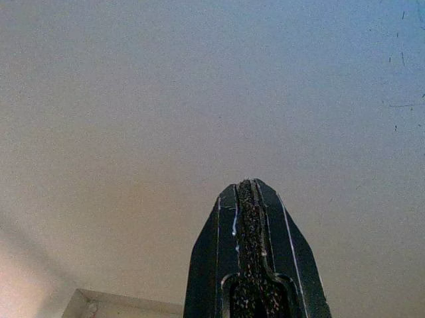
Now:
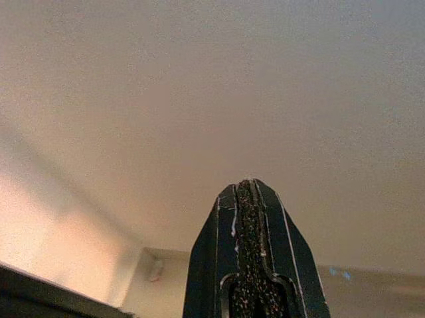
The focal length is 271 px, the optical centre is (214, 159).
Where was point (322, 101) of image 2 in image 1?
hidden
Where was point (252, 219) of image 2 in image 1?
on the gripper
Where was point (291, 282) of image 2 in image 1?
on the gripper
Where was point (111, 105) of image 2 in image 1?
[68, 153]
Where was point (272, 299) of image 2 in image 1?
on the gripper
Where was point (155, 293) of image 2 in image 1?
out of view
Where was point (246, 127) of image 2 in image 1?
[202, 194]
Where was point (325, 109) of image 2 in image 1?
hidden
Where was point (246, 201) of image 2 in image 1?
on the gripper
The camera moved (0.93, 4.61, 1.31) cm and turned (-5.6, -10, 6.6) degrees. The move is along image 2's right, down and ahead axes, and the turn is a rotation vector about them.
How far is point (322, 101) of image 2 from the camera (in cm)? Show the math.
Match in image 1: hidden, so can't triangulate
Estimated depth ≈ 26.5 cm
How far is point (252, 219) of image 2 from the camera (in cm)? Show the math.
Match in image 1: it moves with the camera, so can't triangulate
Estimated depth ≈ 8.0 cm
